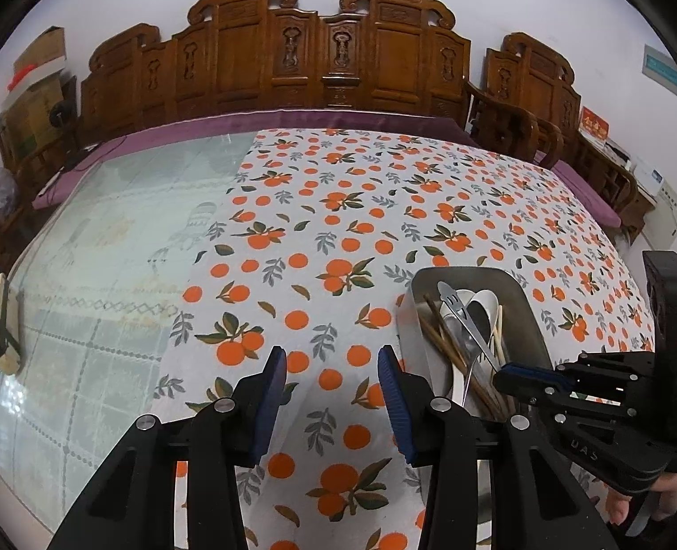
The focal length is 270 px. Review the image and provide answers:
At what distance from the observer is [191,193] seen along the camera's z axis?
389 mm

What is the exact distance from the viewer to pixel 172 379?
20.0 centimetres

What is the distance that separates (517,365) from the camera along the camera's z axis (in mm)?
165

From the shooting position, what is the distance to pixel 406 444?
0.073 meters

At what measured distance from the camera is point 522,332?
0.219 m

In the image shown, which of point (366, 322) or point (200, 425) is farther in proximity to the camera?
point (366, 322)

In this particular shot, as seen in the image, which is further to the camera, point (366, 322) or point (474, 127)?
point (474, 127)

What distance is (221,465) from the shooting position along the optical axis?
54 millimetres

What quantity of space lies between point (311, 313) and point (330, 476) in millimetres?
149

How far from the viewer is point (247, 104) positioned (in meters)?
1.016

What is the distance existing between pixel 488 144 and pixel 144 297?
1134 mm

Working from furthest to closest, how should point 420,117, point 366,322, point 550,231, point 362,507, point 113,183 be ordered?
point 420,117, point 113,183, point 550,231, point 366,322, point 362,507

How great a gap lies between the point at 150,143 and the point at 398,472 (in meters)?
1.284

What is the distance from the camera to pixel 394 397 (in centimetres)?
9.6

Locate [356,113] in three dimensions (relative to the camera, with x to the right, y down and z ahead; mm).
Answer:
(75, -666, 989)

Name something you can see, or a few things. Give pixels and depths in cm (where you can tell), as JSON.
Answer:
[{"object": "orange-print cloth", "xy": [334, 231], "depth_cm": 33.4}, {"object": "glass-topped table", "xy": [89, 266]}]

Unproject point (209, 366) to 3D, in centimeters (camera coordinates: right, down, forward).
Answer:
(-11.5, 8.1, 21.4)

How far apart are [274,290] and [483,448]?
240mm
